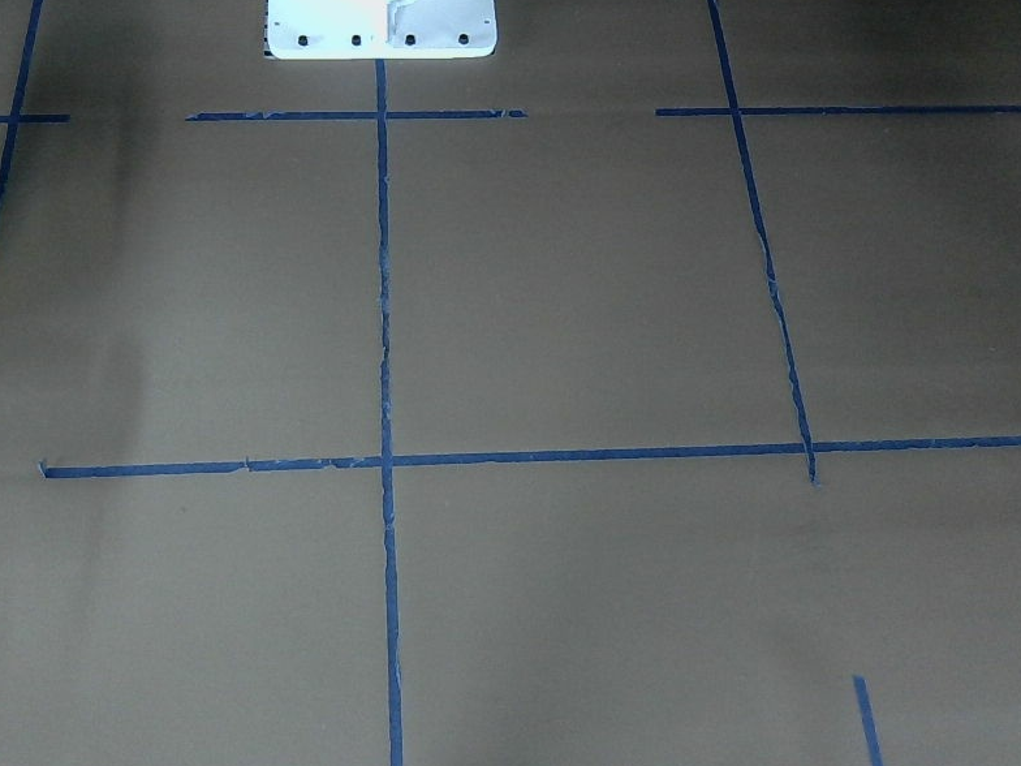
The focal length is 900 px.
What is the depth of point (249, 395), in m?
0.86
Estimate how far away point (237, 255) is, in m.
0.92
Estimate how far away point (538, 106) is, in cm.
101.0
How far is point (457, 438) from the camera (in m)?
0.85
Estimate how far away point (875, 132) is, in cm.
101.6
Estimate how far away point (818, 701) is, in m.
0.76
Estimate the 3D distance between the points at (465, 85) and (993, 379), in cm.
63.0
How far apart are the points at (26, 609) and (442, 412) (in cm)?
39.8
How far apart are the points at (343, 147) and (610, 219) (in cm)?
29.8
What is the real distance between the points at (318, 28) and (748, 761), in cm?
85.9
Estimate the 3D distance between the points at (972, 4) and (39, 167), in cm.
111.6
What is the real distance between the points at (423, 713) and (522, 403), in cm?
29.2
